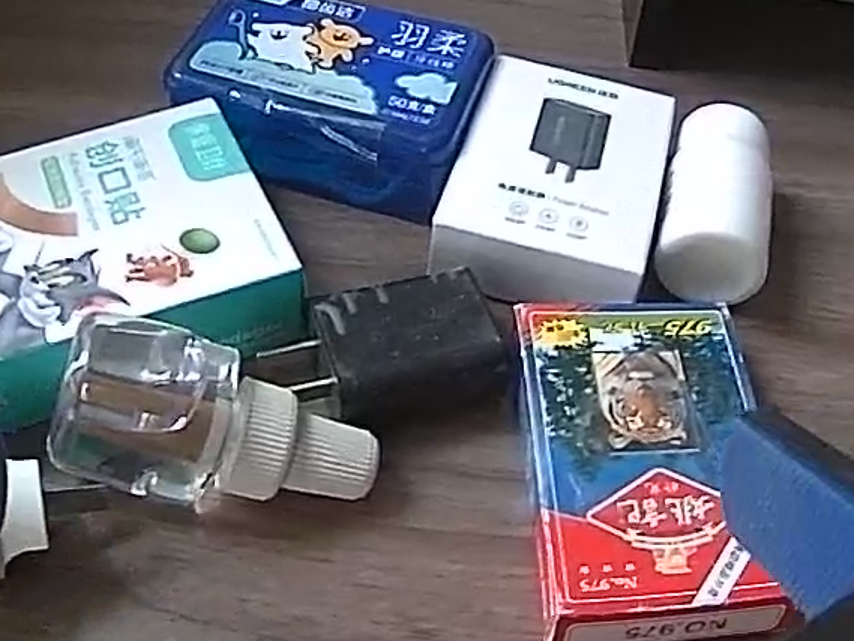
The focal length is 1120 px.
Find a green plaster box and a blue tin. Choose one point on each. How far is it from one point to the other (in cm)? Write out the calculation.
Green plaster box: pixel (89, 261), depth ≈ 27.2 cm
Blue tin: pixel (332, 77), depth ≈ 32.4 cm
Difference across the image ≈ 7.7 cm
Depth difference = 32.4 − 27.2 = 5.2 cm
Distance = √(difference across the image² + depth difference²) = √(7.7² + 5.2²) = 9.3 cm
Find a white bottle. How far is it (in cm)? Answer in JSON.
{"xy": [715, 201], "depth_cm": 29.7}
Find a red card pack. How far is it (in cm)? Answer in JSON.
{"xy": [652, 479], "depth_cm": 24.6}
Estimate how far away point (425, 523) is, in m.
0.258
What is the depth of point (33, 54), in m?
0.379
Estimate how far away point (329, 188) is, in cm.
32.8
